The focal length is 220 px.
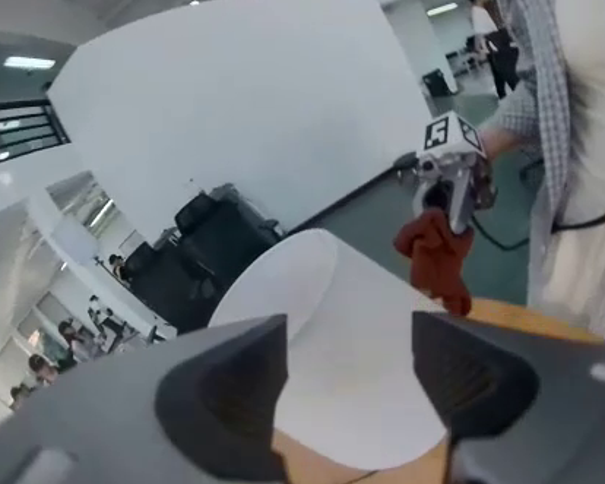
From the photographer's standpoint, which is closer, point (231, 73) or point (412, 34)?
point (231, 73)

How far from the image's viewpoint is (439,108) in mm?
2719

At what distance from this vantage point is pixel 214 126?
195.0 centimetres

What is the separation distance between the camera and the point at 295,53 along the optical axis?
1644 mm

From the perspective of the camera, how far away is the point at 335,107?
191.4 centimetres

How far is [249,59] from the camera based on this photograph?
5.430 feet

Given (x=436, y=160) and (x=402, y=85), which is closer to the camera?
(x=436, y=160)

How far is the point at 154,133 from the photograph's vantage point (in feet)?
6.37

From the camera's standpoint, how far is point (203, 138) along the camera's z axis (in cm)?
199.8

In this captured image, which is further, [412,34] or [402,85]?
[412,34]

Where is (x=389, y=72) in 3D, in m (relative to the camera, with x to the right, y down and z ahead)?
(0.846, -1.743, 1.736)

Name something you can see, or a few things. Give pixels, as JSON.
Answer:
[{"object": "lamp shade", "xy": [335, 350]}]

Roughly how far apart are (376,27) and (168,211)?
2.97 m

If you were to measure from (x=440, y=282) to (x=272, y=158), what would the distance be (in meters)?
2.17

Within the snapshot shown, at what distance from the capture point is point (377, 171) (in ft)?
7.46

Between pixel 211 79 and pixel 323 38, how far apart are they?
115.6 cm

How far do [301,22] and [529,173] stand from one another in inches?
97.14

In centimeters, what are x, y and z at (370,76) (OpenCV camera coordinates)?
(63.7, -166.0, 176.2)
